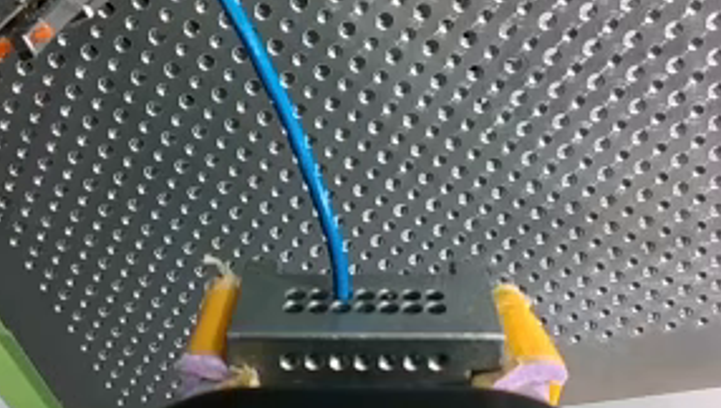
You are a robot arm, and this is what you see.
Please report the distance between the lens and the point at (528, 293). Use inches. I'd estimate 19.5 in.
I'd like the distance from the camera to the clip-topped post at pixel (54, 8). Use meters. Close to 0.246 m.
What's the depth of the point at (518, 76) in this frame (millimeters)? 406 mm.
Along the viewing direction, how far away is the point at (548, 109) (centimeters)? Its depth is about 41.6 cm.
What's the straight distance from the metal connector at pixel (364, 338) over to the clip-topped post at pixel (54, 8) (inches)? Straight line: 7.3 in.
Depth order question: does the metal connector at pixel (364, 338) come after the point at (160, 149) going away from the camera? Nope.
